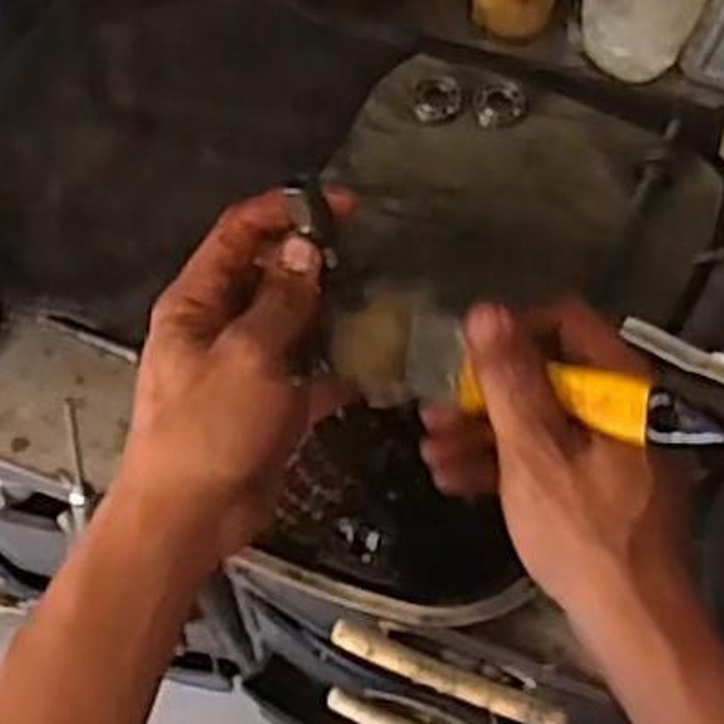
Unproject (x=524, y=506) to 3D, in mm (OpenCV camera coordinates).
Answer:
(58, 51, 435)

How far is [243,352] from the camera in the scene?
445mm

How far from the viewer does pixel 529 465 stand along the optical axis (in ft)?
1.42

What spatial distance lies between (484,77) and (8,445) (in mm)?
350

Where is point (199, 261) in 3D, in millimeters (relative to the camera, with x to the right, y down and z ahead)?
(-65, -40, 478)

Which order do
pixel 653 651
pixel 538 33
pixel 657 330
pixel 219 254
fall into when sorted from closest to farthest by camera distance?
1. pixel 653 651
2. pixel 219 254
3. pixel 657 330
4. pixel 538 33

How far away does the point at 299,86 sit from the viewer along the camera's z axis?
72.2 centimetres

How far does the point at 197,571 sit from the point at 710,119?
0.44 meters

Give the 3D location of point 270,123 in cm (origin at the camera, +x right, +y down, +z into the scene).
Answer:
(-5.6, -14.6, 71.9)

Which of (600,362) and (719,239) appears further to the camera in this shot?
(719,239)

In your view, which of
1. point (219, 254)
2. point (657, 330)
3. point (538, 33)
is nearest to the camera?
point (219, 254)

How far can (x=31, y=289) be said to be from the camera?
667 mm

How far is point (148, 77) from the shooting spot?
2.388 ft

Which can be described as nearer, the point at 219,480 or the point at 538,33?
the point at 219,480

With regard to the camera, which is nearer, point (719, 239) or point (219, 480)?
point (219, 480)

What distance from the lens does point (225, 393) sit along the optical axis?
0.44m

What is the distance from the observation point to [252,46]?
28.58 inches

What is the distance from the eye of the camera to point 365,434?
61.9 cm

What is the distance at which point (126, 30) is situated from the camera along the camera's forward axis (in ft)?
2.40

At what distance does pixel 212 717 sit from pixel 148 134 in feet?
2.87

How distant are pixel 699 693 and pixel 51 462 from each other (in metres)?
0.36

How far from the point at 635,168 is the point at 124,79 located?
1.037ft

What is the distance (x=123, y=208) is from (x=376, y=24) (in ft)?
0.66
